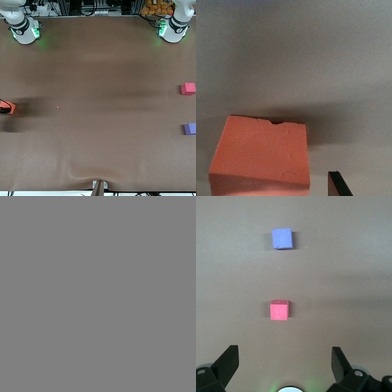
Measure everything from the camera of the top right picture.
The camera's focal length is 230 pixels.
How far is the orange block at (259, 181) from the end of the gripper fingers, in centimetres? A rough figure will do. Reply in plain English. Straight-line range from the fingertips to the orange block at (259, 181): 3 centimetres.
